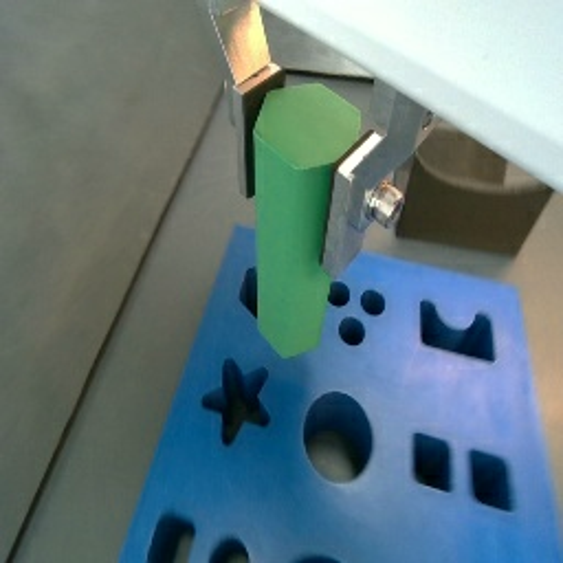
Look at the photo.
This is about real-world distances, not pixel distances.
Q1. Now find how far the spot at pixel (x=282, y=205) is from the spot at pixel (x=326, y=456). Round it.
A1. 17 centimetres or so.

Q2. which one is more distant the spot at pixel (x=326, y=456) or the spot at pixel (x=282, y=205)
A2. The spot at pixel (x=326, y=456) is further away.

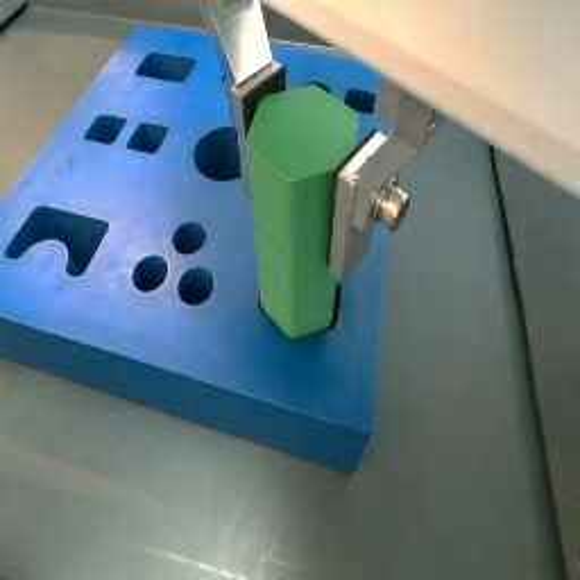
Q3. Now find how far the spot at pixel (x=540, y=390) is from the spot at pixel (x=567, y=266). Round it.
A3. 6 centimetres or so.

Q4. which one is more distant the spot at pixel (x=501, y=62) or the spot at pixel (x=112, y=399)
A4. The spot at pixel (x=112, y=399) is further away.

